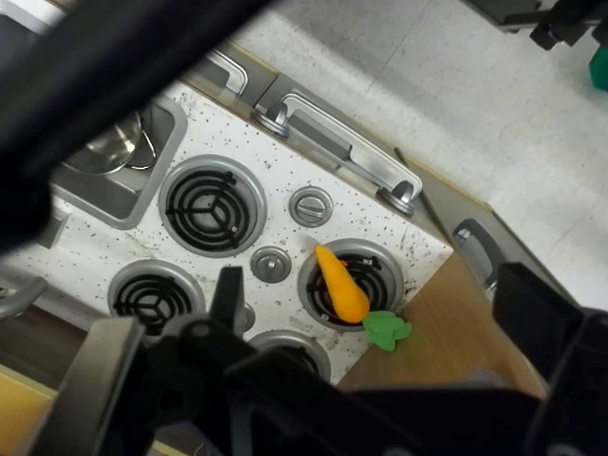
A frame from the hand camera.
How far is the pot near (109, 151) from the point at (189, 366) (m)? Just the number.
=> 0.556
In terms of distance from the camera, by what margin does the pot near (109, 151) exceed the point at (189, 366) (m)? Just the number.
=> 0.490
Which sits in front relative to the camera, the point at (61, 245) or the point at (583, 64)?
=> point at (61, 245)
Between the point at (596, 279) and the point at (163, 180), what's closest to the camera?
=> point at (163, 180)
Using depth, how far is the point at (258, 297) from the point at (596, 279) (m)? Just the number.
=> 1.023
